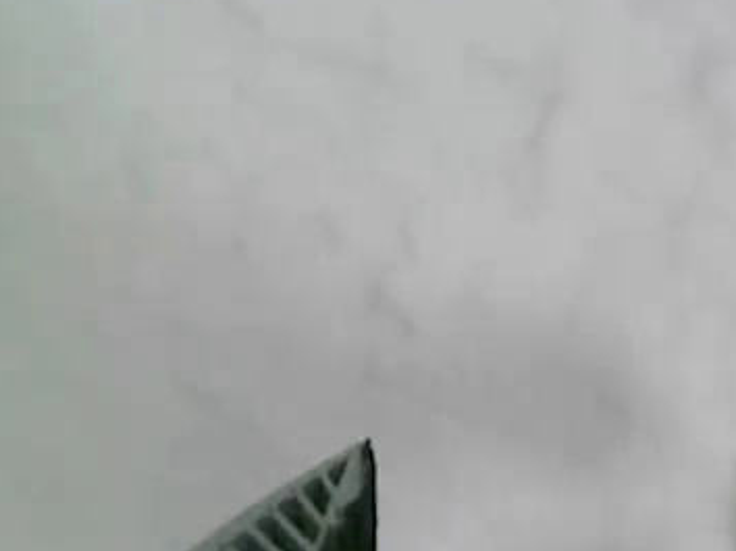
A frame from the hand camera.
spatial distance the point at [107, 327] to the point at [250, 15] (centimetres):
5.8
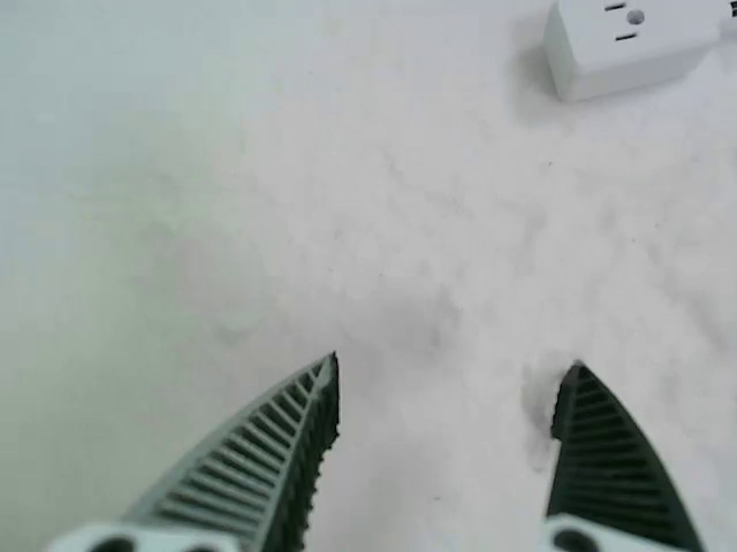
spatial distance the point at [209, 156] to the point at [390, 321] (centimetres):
9.9
